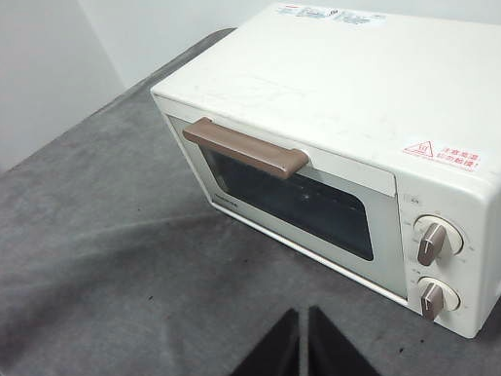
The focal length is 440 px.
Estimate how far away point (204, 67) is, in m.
0.481
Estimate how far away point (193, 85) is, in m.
0.458
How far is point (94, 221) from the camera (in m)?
0.664
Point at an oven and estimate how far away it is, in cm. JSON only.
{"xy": [391, 111], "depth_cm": 34.4}
